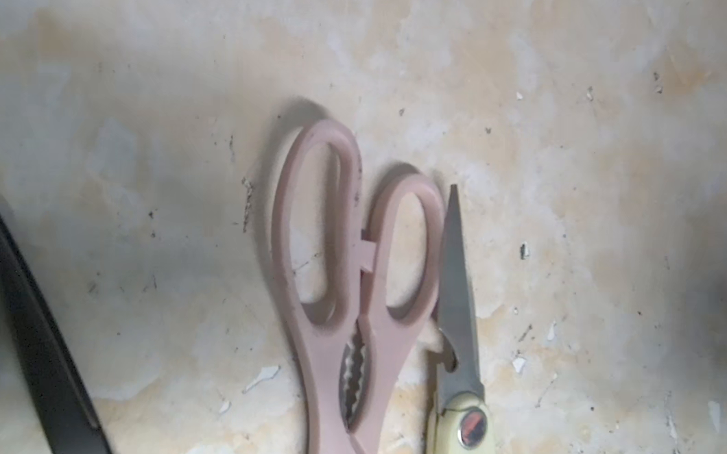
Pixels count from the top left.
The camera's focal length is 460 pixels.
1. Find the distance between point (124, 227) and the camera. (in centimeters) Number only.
12.5
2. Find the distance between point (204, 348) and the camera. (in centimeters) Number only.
13.7
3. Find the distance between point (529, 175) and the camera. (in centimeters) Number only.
22.6
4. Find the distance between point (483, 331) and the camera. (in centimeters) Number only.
20.8
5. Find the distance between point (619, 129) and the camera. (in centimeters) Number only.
26.2
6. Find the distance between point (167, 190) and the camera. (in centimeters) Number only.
13.3
